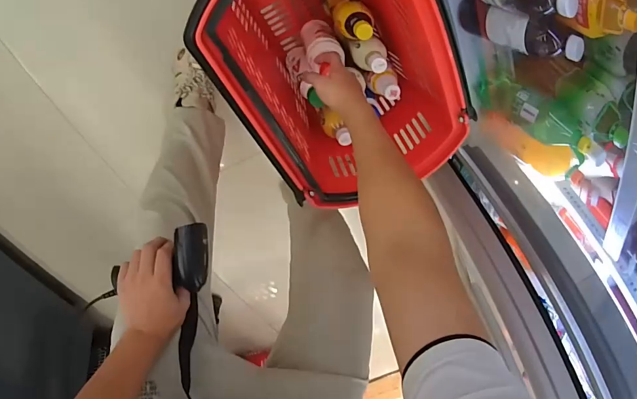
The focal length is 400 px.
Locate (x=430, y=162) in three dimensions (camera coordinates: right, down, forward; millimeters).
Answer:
(207, -66, 720)

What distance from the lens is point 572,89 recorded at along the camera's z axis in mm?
636

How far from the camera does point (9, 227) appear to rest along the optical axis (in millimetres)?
1006

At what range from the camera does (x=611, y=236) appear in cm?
59.2

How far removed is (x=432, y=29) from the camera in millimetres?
537

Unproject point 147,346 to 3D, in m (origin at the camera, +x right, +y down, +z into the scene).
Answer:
(-0.209, 0.187, 0.448)

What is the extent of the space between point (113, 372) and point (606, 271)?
2.817ft

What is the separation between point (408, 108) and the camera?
767 millimetres

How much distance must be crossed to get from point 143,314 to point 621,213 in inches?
29.79

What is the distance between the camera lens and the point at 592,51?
0.60 meters

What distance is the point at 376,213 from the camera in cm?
42.6

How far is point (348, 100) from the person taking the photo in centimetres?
52.7

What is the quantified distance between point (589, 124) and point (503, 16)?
0.790ft

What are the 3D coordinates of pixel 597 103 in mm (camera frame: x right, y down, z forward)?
(510, -164, 582)

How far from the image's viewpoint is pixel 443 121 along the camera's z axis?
0.69 metres
